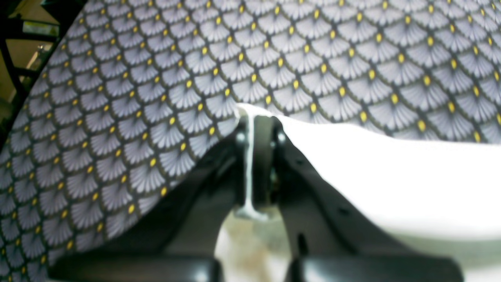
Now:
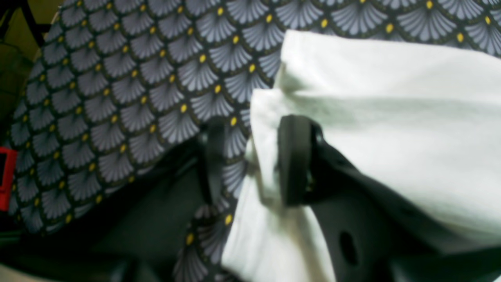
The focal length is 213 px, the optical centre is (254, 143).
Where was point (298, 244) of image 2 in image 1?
out of view
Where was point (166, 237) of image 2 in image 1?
on the gripper
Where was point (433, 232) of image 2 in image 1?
on the gripper
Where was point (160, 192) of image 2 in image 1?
on the gripper
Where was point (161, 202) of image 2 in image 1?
on the gripper
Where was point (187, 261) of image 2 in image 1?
out of view
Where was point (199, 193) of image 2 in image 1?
on the gripper
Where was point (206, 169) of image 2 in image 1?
on the gripper
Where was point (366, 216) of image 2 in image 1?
on the gripper
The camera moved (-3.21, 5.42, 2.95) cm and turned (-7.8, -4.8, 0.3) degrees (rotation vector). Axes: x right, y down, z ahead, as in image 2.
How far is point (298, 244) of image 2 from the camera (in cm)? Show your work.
In image 1: out of view, so can't triangulate
Estimated depth: about 10.7 cm
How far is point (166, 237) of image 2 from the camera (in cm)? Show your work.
In image 1: it moves with the camera, so can't triangulate
Estimated depth: about 7.0 cm
